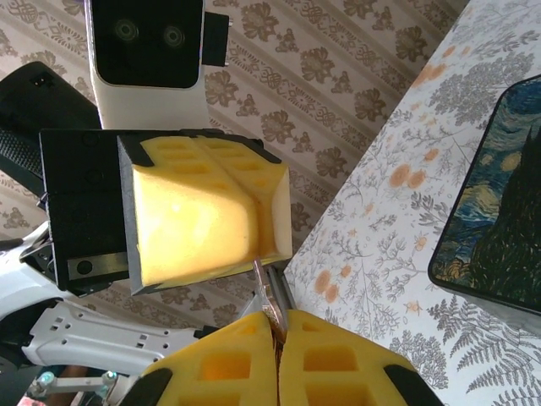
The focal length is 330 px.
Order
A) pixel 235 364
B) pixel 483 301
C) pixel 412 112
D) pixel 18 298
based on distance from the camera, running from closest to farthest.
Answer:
pixel 235 364 < pixel 483 301 < pixel 18 298 < pixel 412 112

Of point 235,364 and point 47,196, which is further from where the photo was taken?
point 47,196

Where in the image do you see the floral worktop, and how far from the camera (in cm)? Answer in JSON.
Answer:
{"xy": [397, 170], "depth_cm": 50.4}

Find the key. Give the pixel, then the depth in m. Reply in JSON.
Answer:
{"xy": [265, 293], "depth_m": 0.084}

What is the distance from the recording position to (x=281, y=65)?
635 millimetres

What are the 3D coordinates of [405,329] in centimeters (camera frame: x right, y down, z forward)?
(13.9, 13.3, 34.4)

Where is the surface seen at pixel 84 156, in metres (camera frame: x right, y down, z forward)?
(-0.073, -0.018, 0.128)

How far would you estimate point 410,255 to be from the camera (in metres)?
0.392

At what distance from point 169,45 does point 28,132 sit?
10.3 cm

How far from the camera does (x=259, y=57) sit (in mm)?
624

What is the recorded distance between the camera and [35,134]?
0.590ft

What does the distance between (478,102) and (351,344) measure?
457mm

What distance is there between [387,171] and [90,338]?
1.545ft

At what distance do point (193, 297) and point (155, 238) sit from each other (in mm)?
698

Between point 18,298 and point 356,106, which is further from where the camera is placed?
point 356,106

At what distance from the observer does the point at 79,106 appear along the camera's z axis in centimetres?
19.6

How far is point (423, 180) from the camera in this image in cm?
44.0

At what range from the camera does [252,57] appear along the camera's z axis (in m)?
0.622

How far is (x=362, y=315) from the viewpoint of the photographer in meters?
0.411
